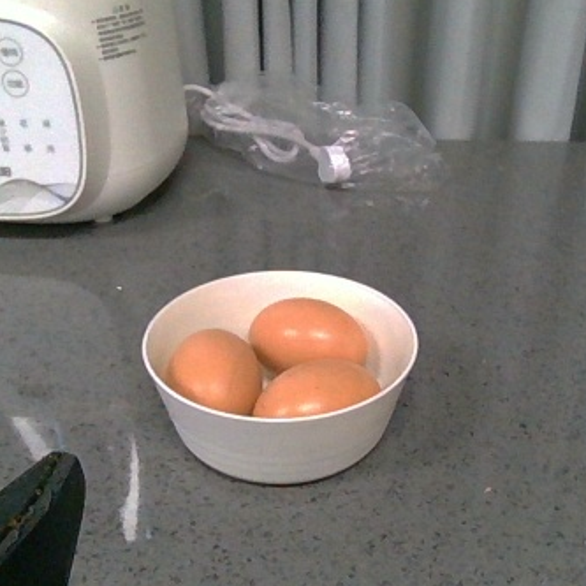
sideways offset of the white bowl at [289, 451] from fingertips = left 1 cm
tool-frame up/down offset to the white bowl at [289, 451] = down 11 cm
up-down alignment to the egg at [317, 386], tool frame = down 10 cm
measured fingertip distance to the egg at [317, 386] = 18 cm
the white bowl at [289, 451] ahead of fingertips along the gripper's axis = 13 cm
